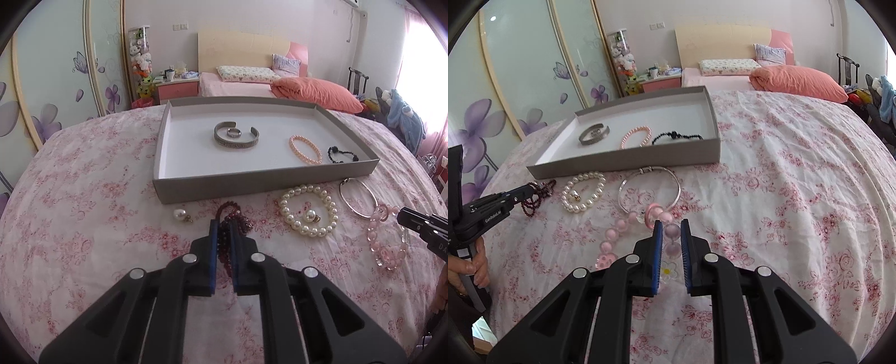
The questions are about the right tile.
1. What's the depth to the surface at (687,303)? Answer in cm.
10.4 centimeters
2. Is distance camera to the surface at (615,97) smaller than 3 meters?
yep
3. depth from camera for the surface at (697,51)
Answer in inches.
62.6 inches
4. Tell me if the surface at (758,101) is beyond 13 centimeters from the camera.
yep
